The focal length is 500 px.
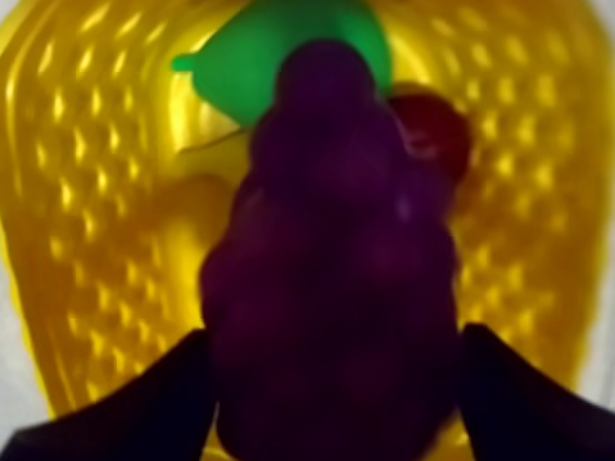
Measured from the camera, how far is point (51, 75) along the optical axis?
0.130 m

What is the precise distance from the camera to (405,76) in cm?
20.1

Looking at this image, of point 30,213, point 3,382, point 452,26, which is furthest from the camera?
point 3,382

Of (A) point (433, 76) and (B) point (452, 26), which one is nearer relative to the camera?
(B) point (452, 26)

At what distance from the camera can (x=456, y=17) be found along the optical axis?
0.168 metres

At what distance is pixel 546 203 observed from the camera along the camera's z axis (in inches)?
6.43

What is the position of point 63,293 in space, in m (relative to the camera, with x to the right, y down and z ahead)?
(-0.081, 0.020, 0.151)

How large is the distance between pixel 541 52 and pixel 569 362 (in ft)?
0.353

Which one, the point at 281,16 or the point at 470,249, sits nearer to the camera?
the point at 281,16

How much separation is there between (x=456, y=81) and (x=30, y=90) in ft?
0.514

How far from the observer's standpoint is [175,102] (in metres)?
0.207

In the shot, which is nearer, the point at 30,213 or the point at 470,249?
the point at 30,213

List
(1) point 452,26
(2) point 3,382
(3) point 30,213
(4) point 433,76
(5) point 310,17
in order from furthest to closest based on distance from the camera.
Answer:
(2) point 3,382, (4) point 433,76, (1) point 452,26, (5) point 310,17, (3) point 30,213

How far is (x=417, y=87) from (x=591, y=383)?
216 mm

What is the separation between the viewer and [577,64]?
0.131 metres

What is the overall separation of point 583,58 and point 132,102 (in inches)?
6.27

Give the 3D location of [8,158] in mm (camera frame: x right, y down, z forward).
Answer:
(-84, -20, 121)

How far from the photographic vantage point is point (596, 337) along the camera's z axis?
257mm

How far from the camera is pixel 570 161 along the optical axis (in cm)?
14.8

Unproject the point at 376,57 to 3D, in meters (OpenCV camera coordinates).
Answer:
(0.023, -0.058, 0.160)

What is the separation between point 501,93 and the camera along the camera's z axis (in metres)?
0.174

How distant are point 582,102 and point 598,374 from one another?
8.18 inches

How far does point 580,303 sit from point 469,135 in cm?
8.0
